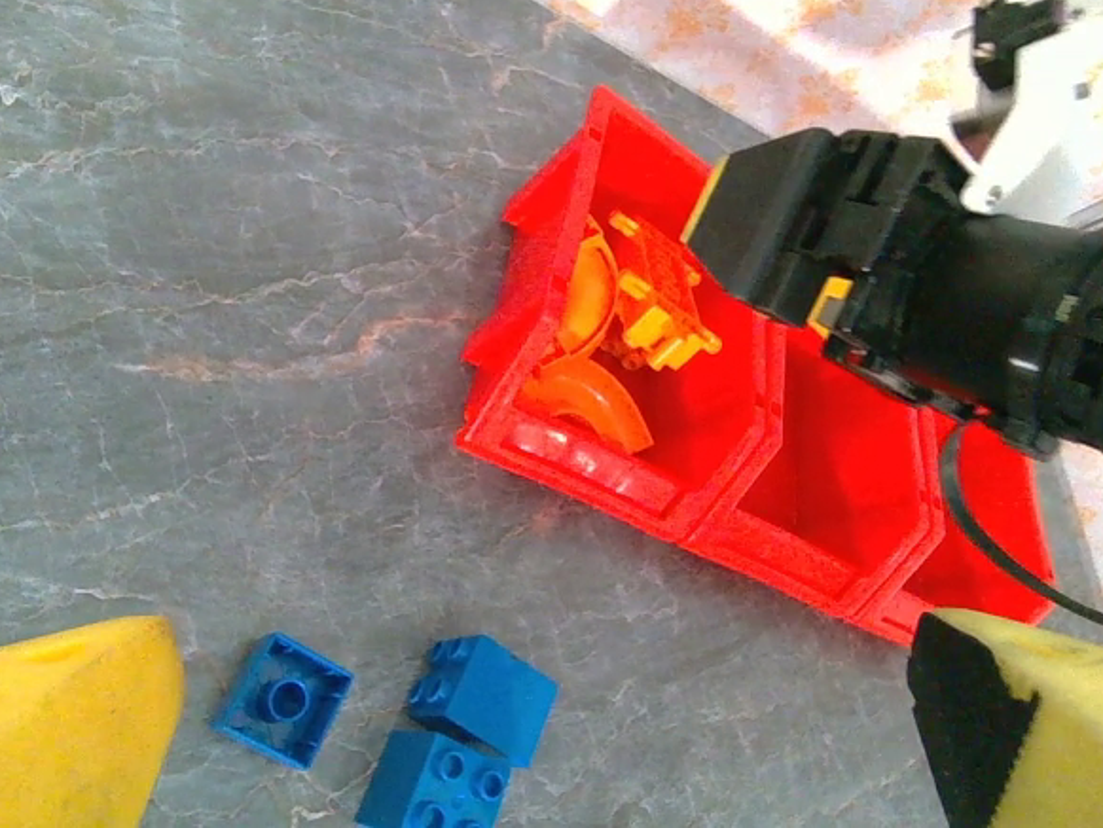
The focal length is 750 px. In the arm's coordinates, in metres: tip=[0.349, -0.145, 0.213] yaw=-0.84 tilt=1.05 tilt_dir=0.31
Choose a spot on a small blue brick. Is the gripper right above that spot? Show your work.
Small blue brick: at (488, 696)
Where the gripper would land: (189, 706)
Gap right in the picture ≈ 0.093 m
Gap up in the picture ≈ 0.005 m
Picture right, in the arm's axes = (cos(yaw), sin(yaw)) = (cos(-0.84), sin(-0.84)) = (0.667, -0.745)
Picture up, in the arm's axes = (-sin(yaw), cos(yaw)) = (0.745, 0.667)
Move = gap right × picture right + gap up × picture up = 0.093 × (0.667, -0.745) + 0.005 × (0.745, 0.667) = (0.066, -0.066) m
New position = tip + move = (0.349, -0.145) + (0.066, -0.066) = (0.415, -0.211) m
Length of the move = √(0.066² + (-0.066)²) = 0.093 m
Lined up (within 0.02 m)? 0.093 ≥ 0.02, so no
